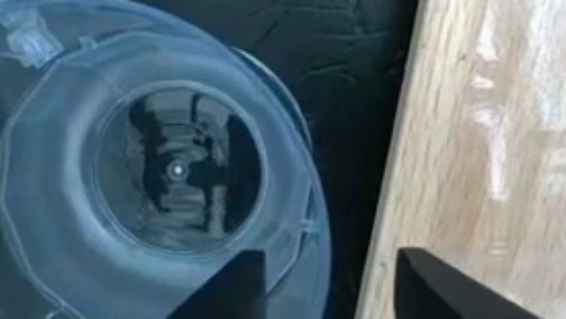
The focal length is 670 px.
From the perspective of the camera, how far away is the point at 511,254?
0.132 metres

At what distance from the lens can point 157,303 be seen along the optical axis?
14.8cm

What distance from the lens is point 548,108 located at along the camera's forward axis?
0.128 metres

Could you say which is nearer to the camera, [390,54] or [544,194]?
[544,194]

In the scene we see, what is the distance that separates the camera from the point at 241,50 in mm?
173

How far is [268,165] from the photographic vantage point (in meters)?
0.155

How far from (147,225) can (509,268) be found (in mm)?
80

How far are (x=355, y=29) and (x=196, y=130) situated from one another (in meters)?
0.050

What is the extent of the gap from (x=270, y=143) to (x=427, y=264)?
65mm

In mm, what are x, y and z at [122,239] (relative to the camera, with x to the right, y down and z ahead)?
(-37, 19, 153)

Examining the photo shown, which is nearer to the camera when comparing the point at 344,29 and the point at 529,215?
the point at 529,215

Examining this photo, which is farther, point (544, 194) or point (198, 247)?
point (198, 247)

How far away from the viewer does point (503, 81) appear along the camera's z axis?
0.420 feet

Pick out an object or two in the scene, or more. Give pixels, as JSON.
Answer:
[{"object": "clear glass cup", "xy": [143, 208]}]

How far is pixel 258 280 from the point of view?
9.4cm

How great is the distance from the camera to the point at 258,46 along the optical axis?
17.3 cm

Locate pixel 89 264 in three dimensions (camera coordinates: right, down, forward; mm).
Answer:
(-43, 24, 148)

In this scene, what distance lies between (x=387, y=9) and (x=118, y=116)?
73mm
